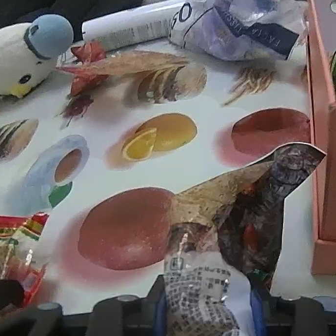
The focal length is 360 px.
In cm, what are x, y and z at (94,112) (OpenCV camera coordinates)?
(-8.8, -6.7, 42.3)

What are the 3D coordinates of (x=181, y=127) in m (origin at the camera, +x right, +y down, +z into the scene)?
(0.013, -0.040, 0.360)

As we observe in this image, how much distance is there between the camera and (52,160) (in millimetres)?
369

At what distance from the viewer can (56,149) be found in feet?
1.263

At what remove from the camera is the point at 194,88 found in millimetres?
414

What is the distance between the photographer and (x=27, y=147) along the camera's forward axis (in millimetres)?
405

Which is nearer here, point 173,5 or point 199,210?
point 199,210

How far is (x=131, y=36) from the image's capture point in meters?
0.548

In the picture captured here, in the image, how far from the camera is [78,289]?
234mm

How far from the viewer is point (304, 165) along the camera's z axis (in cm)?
13.4

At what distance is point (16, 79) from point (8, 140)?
0.112 m

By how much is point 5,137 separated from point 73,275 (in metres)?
0.270

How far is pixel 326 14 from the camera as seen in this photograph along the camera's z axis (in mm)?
392

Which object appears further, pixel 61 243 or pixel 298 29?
pixel 298 29

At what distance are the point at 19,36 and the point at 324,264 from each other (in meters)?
0.473

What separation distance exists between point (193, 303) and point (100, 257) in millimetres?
153
